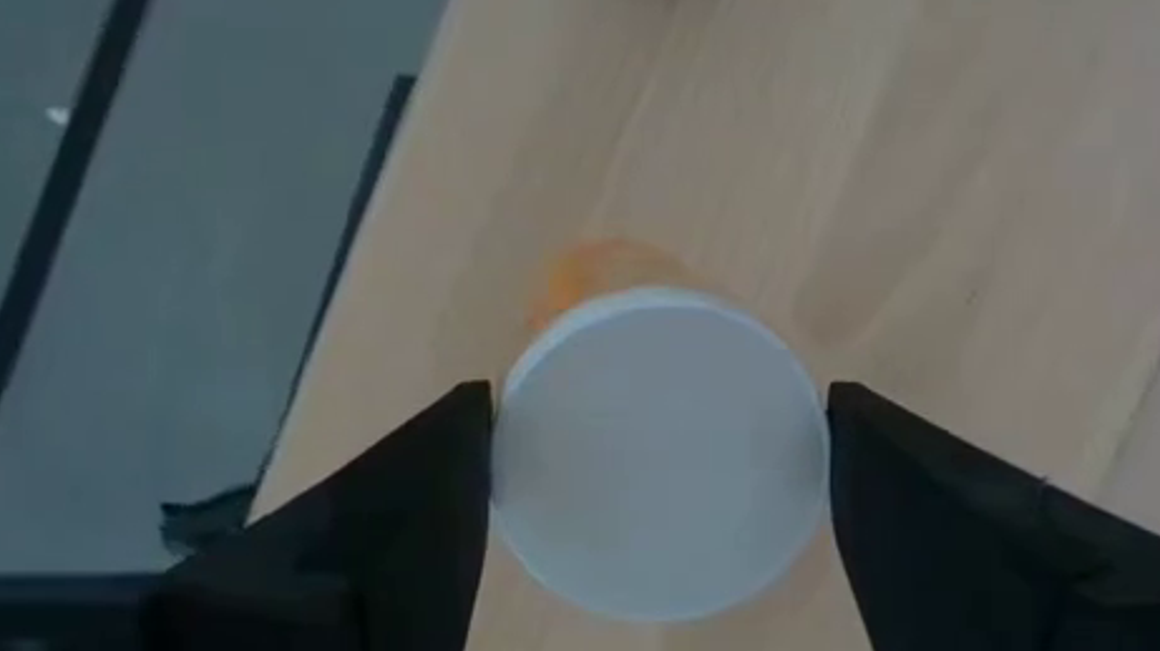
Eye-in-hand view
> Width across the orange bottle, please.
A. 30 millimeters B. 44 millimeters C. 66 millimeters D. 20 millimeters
B. 44 millimeters
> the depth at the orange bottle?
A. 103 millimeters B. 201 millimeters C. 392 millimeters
A. 103 millimeters
